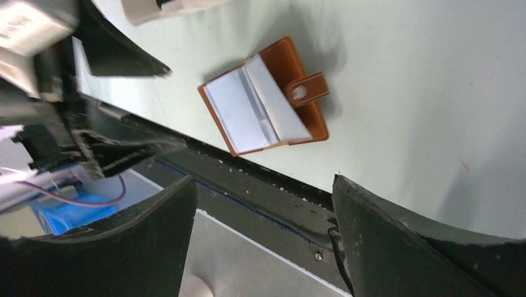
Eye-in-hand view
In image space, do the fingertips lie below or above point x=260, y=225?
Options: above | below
above

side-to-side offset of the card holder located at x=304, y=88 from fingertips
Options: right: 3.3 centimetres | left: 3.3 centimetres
right: 3.3 centimetres

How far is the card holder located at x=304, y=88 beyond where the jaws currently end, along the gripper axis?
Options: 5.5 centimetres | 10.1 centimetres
10.1 centimetres

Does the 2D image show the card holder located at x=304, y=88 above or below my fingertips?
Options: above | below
above

